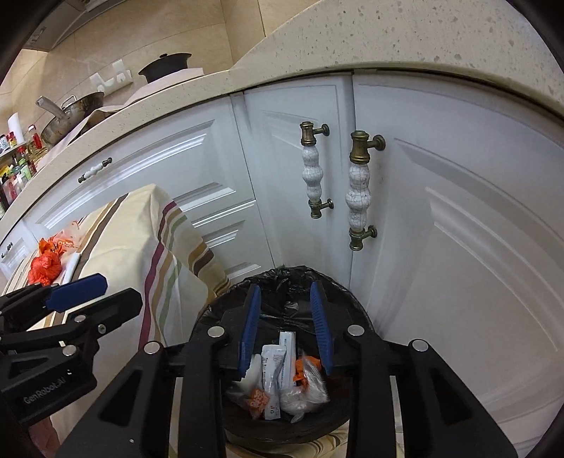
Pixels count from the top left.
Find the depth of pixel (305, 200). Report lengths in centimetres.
Approx. 34.9 cm.
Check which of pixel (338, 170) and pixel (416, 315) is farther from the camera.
Pixel (338, 170).
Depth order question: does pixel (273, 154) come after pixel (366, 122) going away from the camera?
Yes.
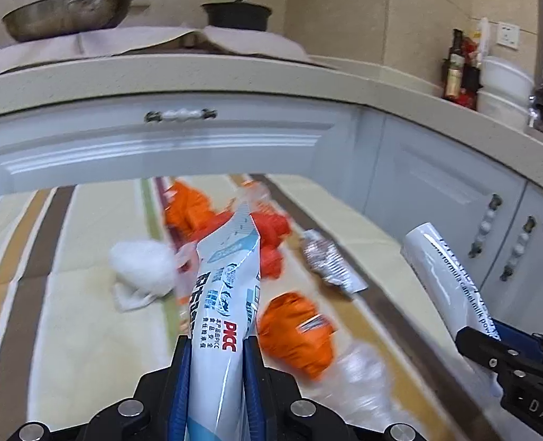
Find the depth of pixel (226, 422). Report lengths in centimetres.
Approx. 8.5 cm.
